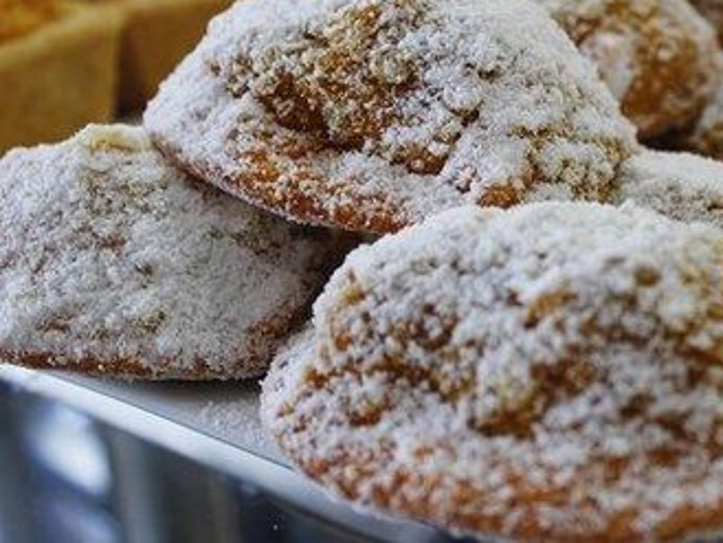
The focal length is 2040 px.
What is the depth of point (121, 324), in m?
0.381
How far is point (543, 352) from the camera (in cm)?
33.2
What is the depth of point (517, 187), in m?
0.373
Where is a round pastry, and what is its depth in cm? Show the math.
Location: (387, 102)
Endpoints: (159, 93), (629, 124)
Size in pixels = √((629 - 159)² + (124 - 93)²) = 471 px
True size ≈ 8.8 cm
Depth = focal length · true size / size in pixels = 2040 · 8.8 / 471 = 38.1 cm
